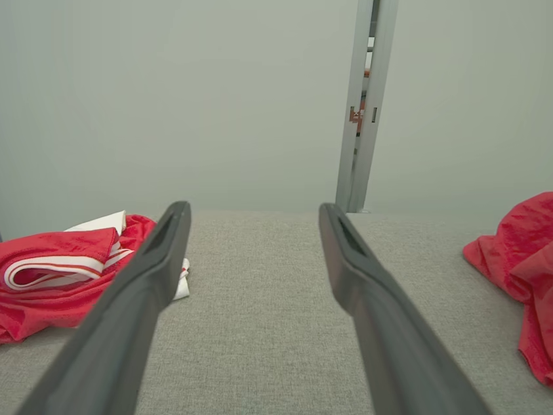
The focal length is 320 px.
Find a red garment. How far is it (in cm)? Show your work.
Position in the image: (53, 293)
Opposite edges: (47, 233), (67, 326)
Span in the image = sqrt((67 - 47)^2 + (326 - 233)^2) = 95 px
Actual span ≈ 8.8 cm
Depth = focal length * actual span / span in the image = 320 * 8.8 / 95 = 29.6 cm
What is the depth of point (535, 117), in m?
0.712
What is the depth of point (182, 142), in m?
0.780
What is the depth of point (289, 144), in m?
0.770
